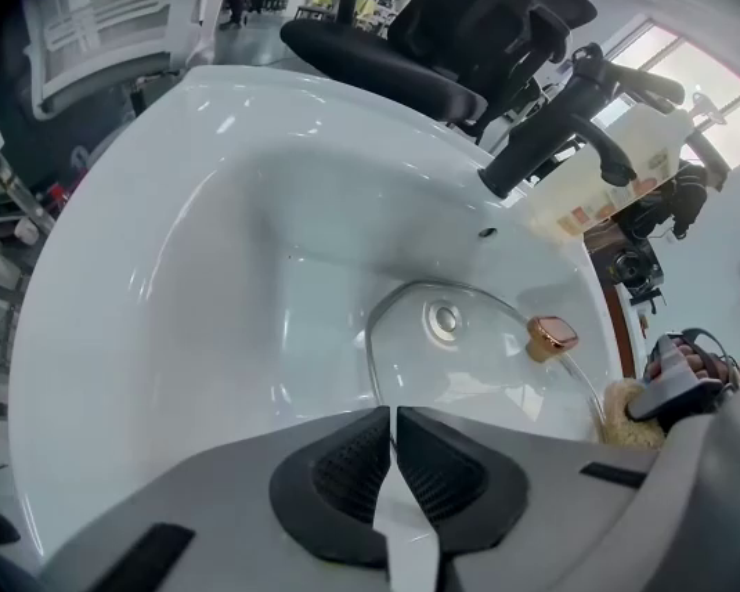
**Question:** What distance is the spot at (498, 342) from the camera at? I need it in inches.
**Answer:** Roughly 10.9 inches

**Question:** Does the spot at (408, 263) appear closer to the camera than the spot at (340, 378) in this picture?
**Answer:** No

**Question:** What's the 3D distance the spot at (360, 249) to the spot at (541, 184)? I need it in inches.
**Answer:** Roughly 10.4 inches

